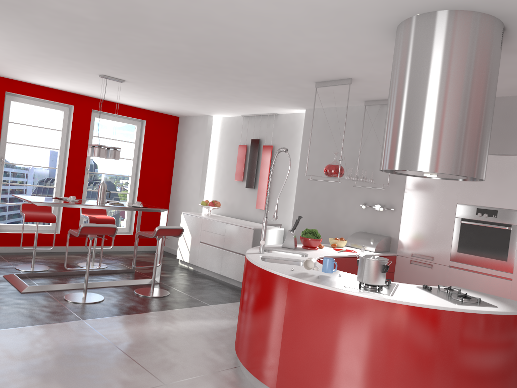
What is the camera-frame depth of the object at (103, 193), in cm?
574.5
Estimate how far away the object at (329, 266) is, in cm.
318.7
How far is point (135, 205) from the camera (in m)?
5.786
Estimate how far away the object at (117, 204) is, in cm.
587.3
